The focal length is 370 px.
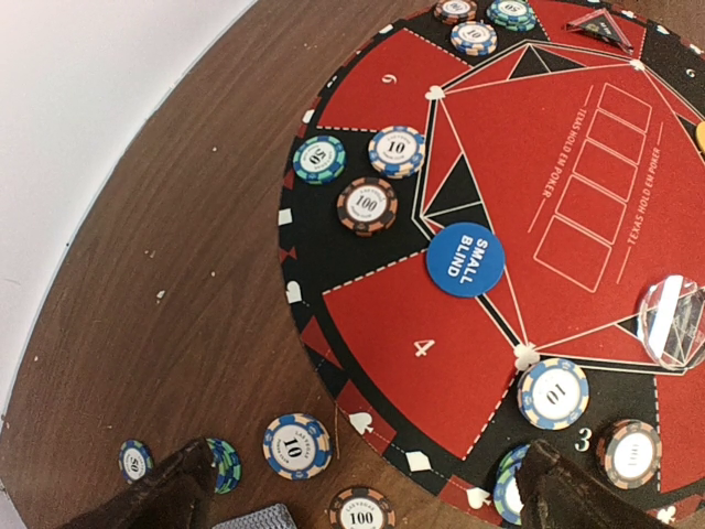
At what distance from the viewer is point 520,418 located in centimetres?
19.1

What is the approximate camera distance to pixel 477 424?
195 millimetres

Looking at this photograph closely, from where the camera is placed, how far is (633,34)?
0.816ft

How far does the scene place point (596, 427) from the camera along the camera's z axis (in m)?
0.18

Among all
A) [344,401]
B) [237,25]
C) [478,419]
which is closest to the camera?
[478,419]

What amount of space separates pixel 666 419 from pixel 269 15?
54.3 centimetres

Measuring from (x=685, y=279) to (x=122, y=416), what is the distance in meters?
0.43

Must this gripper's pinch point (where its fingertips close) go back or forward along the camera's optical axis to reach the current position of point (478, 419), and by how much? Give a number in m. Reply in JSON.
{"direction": "forward", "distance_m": 0.103}

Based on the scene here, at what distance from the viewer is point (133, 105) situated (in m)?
0.35

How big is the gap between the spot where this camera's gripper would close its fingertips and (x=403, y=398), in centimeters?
12.0

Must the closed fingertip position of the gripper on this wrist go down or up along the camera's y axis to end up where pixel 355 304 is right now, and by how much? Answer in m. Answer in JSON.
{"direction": "up", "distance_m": 0.035}

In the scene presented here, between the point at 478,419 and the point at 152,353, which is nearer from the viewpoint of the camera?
the point at 478,419

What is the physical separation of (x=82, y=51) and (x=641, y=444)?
57.3 centimetres

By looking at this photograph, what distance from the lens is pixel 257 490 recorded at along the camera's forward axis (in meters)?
0.21

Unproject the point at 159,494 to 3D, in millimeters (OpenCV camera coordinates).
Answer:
(-45, 48, 64)

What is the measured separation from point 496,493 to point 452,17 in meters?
0.38

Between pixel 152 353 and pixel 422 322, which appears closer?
pixel 422 322

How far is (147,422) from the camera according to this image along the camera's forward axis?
0.24m

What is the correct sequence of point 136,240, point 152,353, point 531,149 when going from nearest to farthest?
point 531,149
point 152,353
point 136,240

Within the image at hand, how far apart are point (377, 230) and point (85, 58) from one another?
0.37 meters

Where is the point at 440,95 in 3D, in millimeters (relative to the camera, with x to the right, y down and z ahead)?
(62, -143, 268)

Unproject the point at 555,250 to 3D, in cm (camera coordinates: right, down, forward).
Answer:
(12.3, -1.6, 21.4)

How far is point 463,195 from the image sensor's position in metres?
0.24

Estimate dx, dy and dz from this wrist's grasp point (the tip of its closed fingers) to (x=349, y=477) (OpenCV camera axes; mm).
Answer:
(-9, 70, 111)

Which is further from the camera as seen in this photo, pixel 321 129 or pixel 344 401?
pixel 321 129

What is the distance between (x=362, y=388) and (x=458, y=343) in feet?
0.21

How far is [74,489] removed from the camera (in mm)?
241
